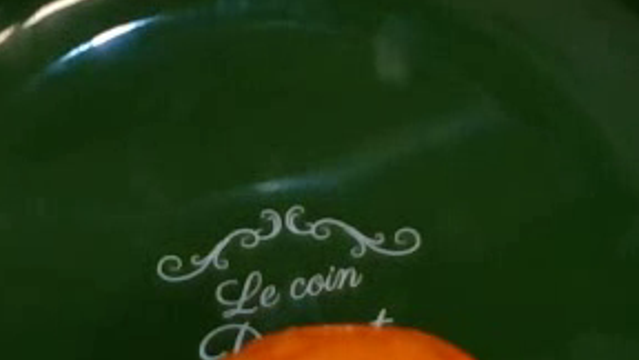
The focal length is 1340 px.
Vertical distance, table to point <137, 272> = 0.000 metres
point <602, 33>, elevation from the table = 0.016 metres
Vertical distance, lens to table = 0.263 metres
